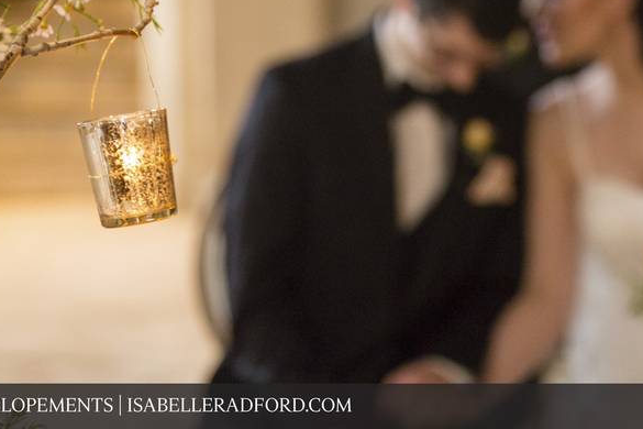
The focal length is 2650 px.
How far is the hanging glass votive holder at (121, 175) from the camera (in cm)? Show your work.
Edge pixels: (121, 114), (140, 224)
True span ≈ 8.2 cm
Apparent span = √((140 - 121)² + (224 - 114)²) = 112 px
Distance from the camera = focal length · true span / apparent span = 2650 · 8.2 / 112 = 194.0 cm
